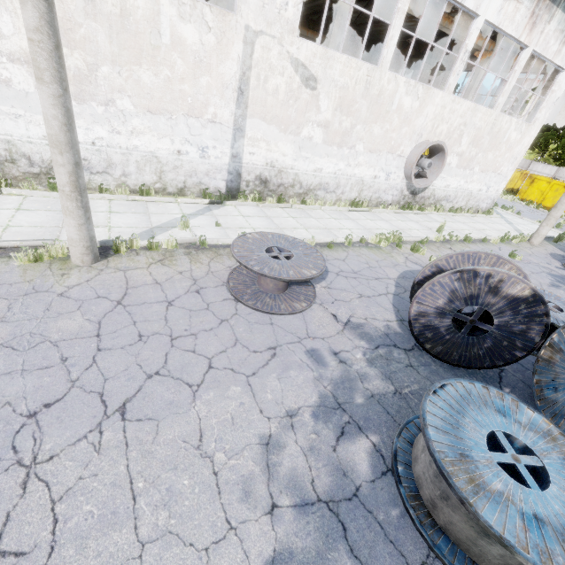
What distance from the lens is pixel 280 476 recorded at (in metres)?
3.30

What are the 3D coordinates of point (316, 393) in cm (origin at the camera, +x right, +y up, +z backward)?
(53, -171, -436)

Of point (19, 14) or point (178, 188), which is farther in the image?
point (178, 188)

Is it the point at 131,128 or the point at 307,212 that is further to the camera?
the point at 307,212

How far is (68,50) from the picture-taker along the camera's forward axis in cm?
716

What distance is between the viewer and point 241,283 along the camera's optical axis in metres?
6.34

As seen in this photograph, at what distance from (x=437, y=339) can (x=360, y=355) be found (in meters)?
1.56

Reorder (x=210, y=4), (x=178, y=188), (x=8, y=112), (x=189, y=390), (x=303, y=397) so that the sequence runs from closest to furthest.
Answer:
1. (x=189, y=390)
2. (x=303, y=397)
3. (x=8, y=112)
4. (x=210, y=4)
5. (x=178, y=188)

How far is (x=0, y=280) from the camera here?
5.00 metres

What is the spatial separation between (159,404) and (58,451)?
3.50 feet

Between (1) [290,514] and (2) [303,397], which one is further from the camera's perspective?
(2) [303,397]

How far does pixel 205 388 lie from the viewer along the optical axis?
4056mm

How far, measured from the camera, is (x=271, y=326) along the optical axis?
5442 mm

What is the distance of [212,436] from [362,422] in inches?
83.1

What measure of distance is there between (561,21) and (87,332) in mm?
22376

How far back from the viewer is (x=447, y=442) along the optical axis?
10.2ft

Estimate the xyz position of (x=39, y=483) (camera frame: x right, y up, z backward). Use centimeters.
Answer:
(-241, -199, -281)

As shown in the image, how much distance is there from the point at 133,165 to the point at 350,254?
24.8 feet

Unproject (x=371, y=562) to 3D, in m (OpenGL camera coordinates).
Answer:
(0.89, -2.79, -2.82)

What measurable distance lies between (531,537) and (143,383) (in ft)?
14.5

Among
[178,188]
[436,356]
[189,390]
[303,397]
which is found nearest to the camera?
[189,390]

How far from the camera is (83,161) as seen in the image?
8.54 metres

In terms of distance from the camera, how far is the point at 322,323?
5.83m
